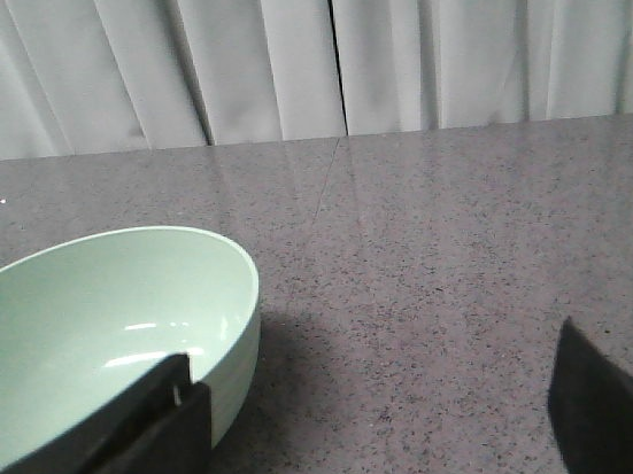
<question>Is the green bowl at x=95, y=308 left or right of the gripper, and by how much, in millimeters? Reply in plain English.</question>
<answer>Maybe 191 mm left.</answer>
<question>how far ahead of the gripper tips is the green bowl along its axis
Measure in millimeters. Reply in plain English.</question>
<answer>Approx. 254 mm.</answer>
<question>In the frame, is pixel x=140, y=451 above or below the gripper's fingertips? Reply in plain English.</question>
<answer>Pixel x=140, y=451 appears below the gripper's fingertips in the frame.</answer>
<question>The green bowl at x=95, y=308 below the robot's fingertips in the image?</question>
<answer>No.</answer>
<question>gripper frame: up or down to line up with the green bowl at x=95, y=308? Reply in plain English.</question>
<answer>You'd move down.</answer>
